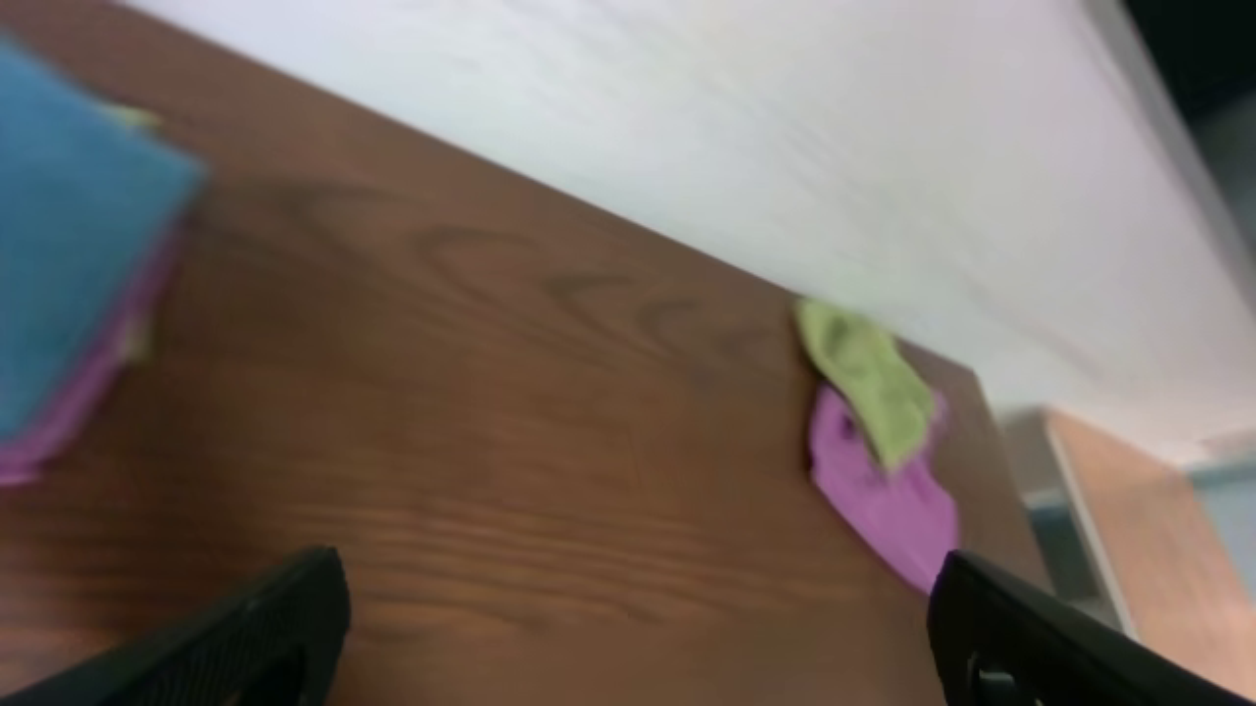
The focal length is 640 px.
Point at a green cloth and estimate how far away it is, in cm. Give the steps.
Position in the image: (852, 350)
Edge pixels: (825, 305), (919, 450)
Apparent size = sqrt((919 - 825)^2 + (450 - 305)^2) = 173 px
Actual size: about 19.7 cm
Depth = focal length * actual size / apparent size = 640 * 19.7 / 173 = 72.9 cm
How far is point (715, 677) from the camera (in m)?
0.460
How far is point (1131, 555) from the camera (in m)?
1.275
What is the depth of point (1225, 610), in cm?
162.5
